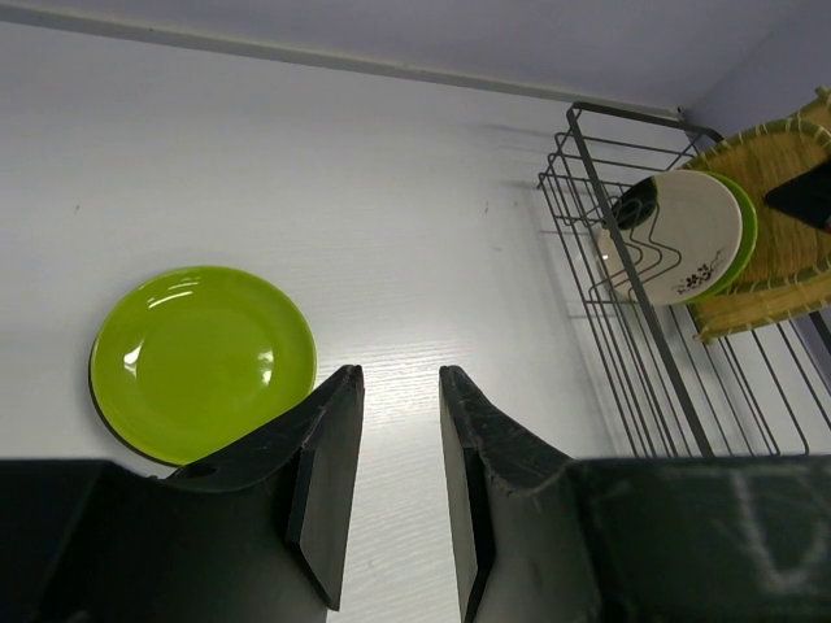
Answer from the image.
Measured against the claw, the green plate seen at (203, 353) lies left.
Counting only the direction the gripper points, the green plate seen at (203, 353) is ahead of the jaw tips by 13.3 centimeters.
